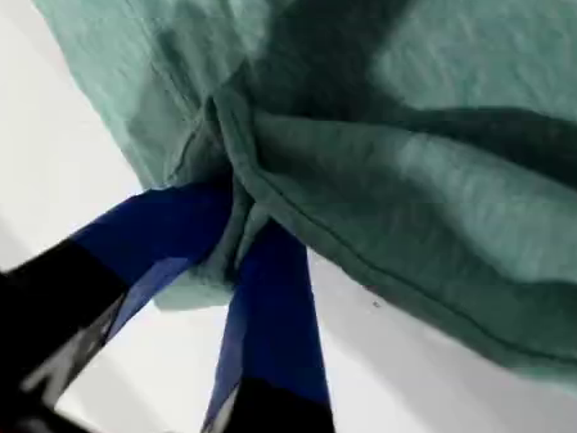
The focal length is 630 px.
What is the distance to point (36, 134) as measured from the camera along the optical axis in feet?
0.609

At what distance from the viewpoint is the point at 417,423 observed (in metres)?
0.164

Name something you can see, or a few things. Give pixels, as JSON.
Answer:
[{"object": "tshirt", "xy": [460, 89]}]

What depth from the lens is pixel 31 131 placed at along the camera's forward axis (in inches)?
7.31

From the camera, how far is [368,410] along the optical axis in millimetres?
170

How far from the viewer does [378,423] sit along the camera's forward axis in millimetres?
170
